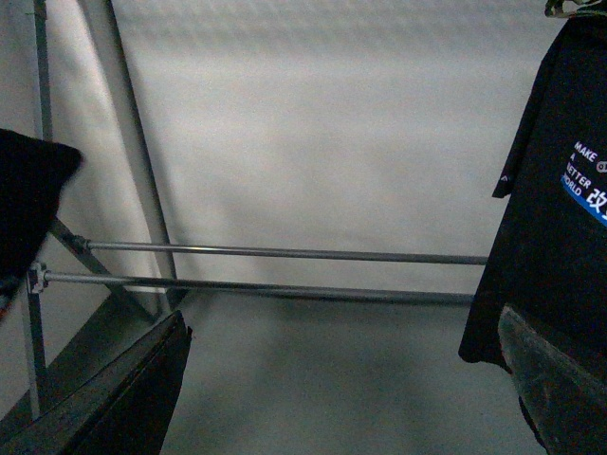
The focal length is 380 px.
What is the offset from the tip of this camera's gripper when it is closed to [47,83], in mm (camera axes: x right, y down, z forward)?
(-602, -367, 767)

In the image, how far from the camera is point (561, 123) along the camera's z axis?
1.986 feet

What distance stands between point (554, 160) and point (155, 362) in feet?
2.372

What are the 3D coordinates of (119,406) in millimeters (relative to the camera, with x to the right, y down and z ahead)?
(-34, 32, 70)

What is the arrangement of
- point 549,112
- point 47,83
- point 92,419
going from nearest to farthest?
1. point 92,419
2. point 549,112
3. point 47,83

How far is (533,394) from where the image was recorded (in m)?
0.086

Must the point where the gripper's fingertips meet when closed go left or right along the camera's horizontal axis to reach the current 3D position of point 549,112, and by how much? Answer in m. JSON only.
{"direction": "right", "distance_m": 0.400}

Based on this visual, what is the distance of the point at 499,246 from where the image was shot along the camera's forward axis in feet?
2.385

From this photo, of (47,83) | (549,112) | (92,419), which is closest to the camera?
(92,419)

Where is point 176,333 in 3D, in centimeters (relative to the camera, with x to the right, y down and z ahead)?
(-3.1, 2.5, 9.3)

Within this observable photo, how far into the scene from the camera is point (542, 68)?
0.629m

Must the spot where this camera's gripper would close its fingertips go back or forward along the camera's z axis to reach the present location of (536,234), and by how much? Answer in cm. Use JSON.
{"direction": "forward", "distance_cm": 57.9}

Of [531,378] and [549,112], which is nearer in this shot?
[531,378]

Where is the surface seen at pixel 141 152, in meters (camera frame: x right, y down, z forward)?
(-0.521, -0.257, 1.209)

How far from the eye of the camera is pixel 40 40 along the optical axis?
82.3 cm

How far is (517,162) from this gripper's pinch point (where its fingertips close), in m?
0.722

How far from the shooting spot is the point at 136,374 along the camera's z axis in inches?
2.97

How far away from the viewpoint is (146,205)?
126.9 centimetres

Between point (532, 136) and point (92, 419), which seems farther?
point (532, 136)

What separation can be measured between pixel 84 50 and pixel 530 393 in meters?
1.238

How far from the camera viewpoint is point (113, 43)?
41.18 inches

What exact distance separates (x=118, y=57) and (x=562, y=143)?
3.654 feet

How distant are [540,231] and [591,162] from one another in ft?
0.520

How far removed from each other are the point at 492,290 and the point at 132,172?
1061mm

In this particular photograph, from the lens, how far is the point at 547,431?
0.082 m

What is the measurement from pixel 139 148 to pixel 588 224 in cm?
117.2

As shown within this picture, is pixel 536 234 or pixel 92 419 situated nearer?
pixel 92 419
